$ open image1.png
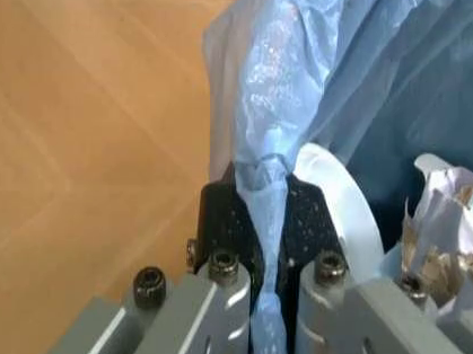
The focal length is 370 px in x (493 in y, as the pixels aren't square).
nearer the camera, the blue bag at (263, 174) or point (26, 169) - The blue bag at (263, 174)
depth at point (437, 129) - 19.8 centimeters
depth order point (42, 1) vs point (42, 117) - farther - Point (42, 1)
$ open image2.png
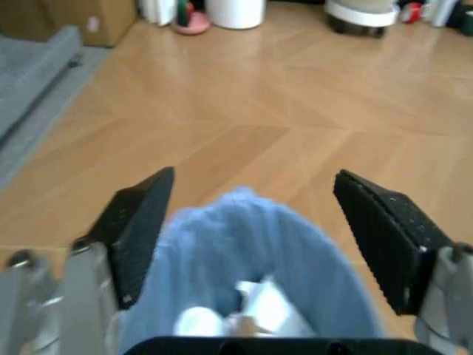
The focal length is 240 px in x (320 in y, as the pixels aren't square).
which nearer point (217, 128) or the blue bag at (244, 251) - The blue bag at (244, 251)
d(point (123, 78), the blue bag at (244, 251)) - 88.1 centimeters
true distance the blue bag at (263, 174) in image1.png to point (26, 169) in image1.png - 57.0 centimeters
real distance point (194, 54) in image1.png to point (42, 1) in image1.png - 35.3 centimeters
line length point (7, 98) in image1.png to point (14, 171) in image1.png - 13.2 centimeters
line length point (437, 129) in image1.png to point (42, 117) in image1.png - 60.7 centimeters
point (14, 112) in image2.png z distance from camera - 70.1 centimeters
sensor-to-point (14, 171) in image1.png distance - 55.7 centimeters
